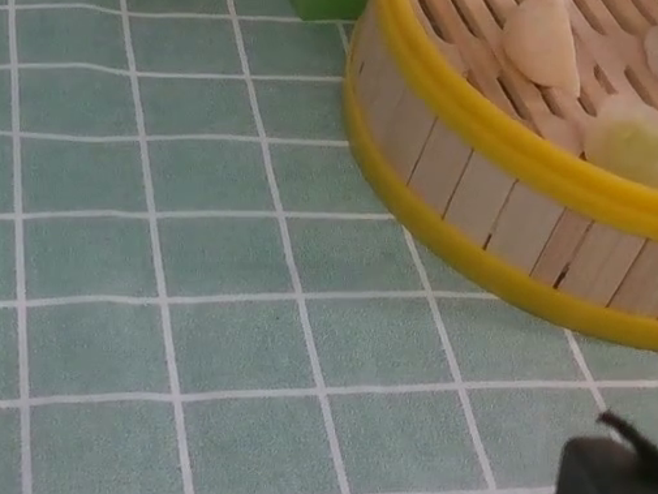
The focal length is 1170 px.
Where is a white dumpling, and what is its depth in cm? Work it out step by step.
Position in the image: (540, 46)
Edge pixels: (503, 44), (573, 38)
Size in pixels = √((573 - 503)² + (44 - 38)²) = 70 px
Real size ≈ 2.7 cm
Depth = focal length × real size / size in pixels = 1170 × 2.7 / 70 = 45.1 cm
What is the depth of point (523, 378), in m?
0.398
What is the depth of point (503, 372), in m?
0.398
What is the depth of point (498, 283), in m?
0.417
